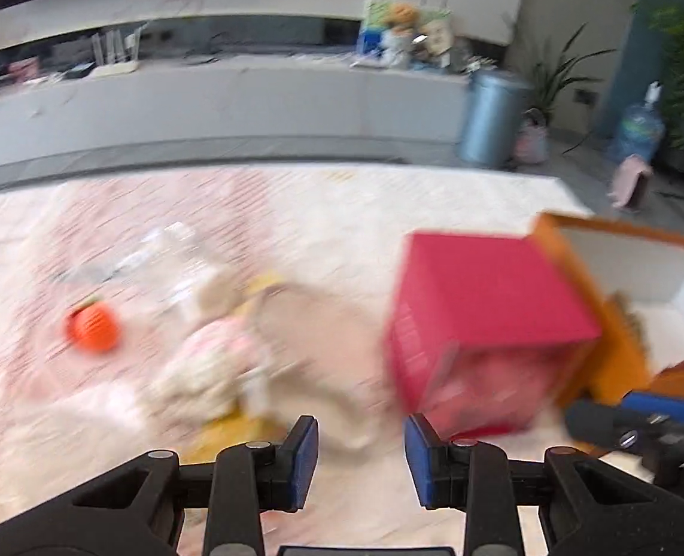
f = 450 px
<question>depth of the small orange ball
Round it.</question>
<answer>Close to 33 cm.</answer>
